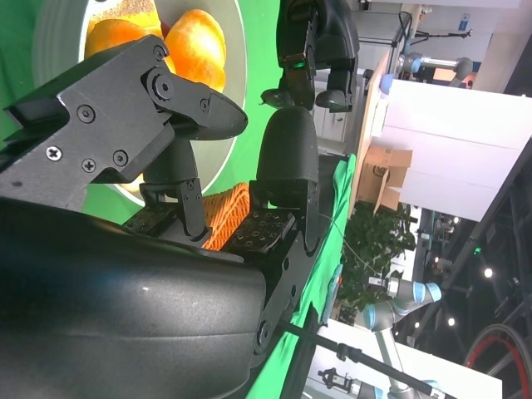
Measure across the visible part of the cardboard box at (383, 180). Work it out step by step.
Physical size ≈ 42.7 cm
Edges: (378, 207), (389, 149)
Apparent size = √((389 - 378)² + (207 - 149)²) = 59 px
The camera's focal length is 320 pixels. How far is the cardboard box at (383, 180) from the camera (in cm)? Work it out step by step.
Distance = focal length · physical size / apparent size = 320 · 42.7 / 59 = 231.6 cm
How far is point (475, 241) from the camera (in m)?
5.332
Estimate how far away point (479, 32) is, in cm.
376.6
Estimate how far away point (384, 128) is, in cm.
229.9
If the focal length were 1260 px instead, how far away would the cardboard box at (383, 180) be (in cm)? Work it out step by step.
Distance = focal length · physical size / apparent size = 1260 · 42.7 / 59 = 911.9 cm
